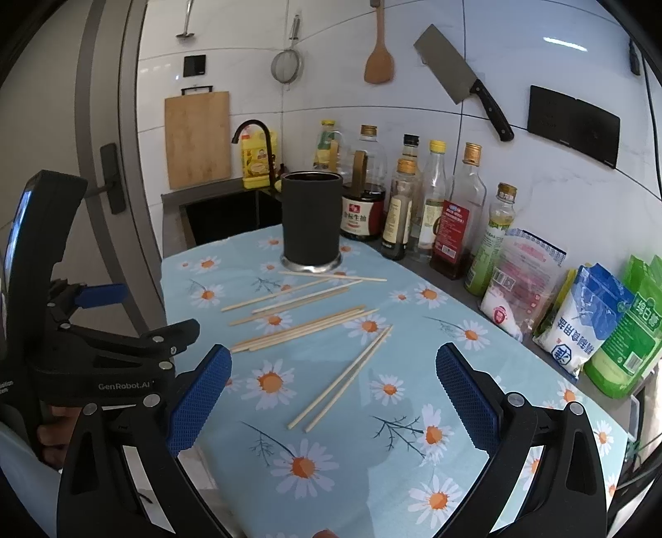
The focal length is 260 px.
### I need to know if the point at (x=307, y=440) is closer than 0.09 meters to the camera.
No

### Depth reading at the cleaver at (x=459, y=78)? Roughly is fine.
0.33 meters

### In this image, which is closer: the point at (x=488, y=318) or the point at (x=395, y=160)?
The point at (x=488, y=318)

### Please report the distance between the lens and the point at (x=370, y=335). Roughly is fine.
0.34 meters

